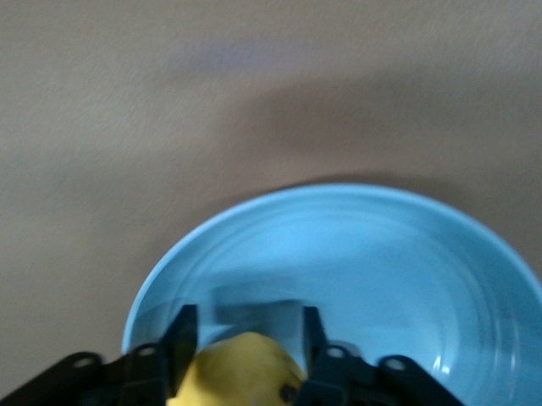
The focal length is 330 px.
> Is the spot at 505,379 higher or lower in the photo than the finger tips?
The spot at 505,379 is lower in the photo.
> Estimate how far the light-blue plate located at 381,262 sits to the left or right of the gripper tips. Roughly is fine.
Estimate: 6 cm to the right.
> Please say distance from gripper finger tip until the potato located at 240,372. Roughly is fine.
roughly 3 cm
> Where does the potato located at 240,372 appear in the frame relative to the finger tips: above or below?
The potato located at 240,372 appears below the finger tips in the frame.
